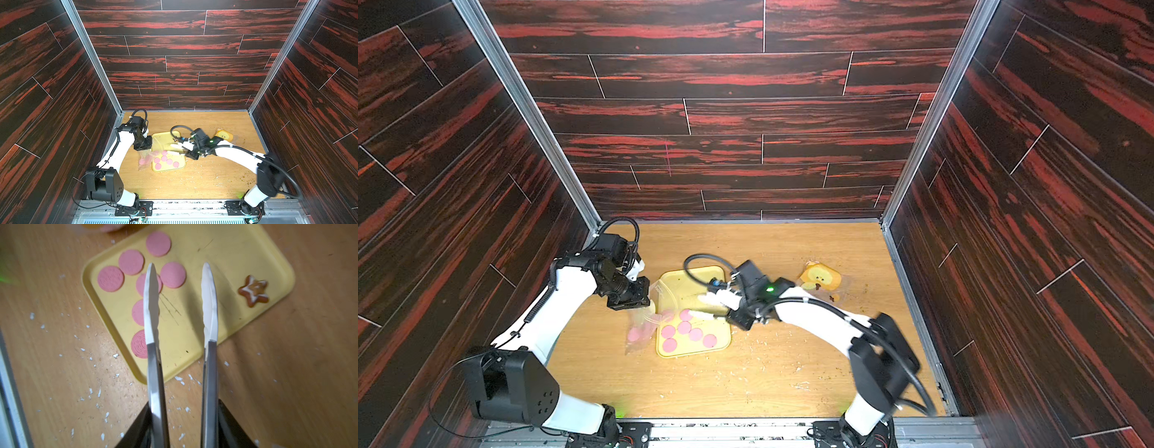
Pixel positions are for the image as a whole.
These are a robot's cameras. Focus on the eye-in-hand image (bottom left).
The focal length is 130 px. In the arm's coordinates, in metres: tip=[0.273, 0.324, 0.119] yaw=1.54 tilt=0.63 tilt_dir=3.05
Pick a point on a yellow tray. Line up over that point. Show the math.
Yellow tray: at (232, 247)
Where the gripper would land: (178, 380)
Gap right in the picture: about 0.092 m
Gap up in the picture: about 0.215 m
Picture right, in the arm's axes = (cos(yaw), sin(yaw)) = (cos(1.54), sin(1.54)) = (0.031, 1.000)
Picture up, in the arm's axes = (-sin(yaw), cos(yaw)) = (-1.000, 0.031)
Move = gap right * picture right + gap up * picture up = 0.092 * (0.031, 1.000) + 0.215 * (-1.000, 0.031) = (-0.212, 0.099) m
New position = tip + move = (0.273, 0.324) + (-0.212, 0.099) = (0.061, 0.423) m
Length of the move = sqrt((-0.212)^2 + 0.099^2) = 0.234 m
Already lined up (within 0.02 m)? 0.234 >= 0.02, so no
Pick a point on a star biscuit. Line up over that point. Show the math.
Star biscuit: at (254, 289)
Where the gripper would land: (178, 380)
Gap right in the picture: about 0.119 m
Gap up in the picture: about 0.135 m
Picture right, in the arm's axes = (cos(yaw), sin(yaw)) = (cos(1.54), sin(1.54)) = (0.031, 1.000)
Picture up, in the arm's axes = (-sin(yaw), cos(yaw)) = (-1.000, 0.031)
Move = gap right * picture right + gap up * picture up = 0.119 * (0.031, 1.000) + 0.135 * (-1.000, 0.031) = (-0.131, 0.123) m
New position = tip + move = (0.273, 0.324) + (-0.131, 0.123) = (0.142, 0.447) m
Length of the move = sqrt((-0.131)^2 + 0.123^2) = 0.180 m
Already lined up (within 0.02 m)? 0.180 >= 0.02, so no
